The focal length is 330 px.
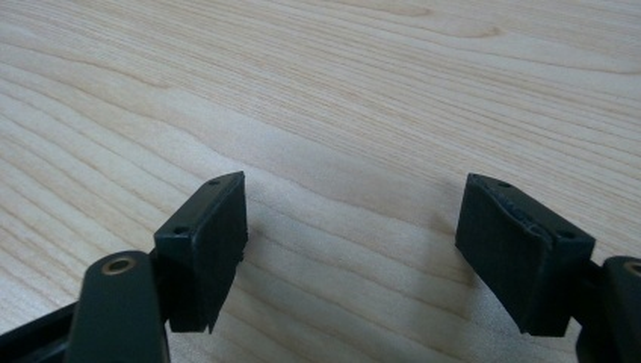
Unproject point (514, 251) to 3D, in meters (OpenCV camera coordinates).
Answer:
(0.041, 0.015, 0.069)

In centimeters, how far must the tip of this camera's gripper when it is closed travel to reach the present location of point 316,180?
1.2

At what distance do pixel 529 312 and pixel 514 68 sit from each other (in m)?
0.116

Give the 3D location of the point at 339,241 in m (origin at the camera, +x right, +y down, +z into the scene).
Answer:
(0.006, 0.019, 0.105)

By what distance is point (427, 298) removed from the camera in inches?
3.81

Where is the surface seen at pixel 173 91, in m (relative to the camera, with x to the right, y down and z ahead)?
(-0.061, -0.037, 0.137)

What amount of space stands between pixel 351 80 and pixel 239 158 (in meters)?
0.058

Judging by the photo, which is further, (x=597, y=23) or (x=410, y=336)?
(x=597, y=23)

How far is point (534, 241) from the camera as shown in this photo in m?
0.063

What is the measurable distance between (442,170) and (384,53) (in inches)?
2.46

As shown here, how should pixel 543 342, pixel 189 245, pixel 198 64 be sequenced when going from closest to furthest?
pixel 189 245, pixel 543 342, pixel 198 64

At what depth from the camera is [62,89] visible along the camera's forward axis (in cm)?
13.7

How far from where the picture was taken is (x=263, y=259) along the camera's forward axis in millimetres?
103

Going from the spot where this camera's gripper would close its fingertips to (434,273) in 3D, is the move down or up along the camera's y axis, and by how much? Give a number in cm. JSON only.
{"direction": "down", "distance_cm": 2.2}

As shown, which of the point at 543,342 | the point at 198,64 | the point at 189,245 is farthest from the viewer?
the point at 198,64

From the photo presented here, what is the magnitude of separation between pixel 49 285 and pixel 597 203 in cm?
17.9

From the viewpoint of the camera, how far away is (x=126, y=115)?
131 millimetres

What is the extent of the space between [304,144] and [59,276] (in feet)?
0.292

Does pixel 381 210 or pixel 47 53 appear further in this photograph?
pixel 47 53

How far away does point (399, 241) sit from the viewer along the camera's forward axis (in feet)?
0.345

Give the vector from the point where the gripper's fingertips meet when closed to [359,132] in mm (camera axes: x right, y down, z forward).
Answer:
(6, -25, 13)

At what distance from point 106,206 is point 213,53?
79mm

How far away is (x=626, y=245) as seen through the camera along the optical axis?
0.342 feet

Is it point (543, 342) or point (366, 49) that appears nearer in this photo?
point (543, 342)

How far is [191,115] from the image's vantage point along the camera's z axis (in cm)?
13.0

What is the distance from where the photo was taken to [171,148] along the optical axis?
0.403 ft

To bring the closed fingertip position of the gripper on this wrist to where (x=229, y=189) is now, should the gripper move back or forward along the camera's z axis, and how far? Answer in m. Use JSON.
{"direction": "back", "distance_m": 0.032}
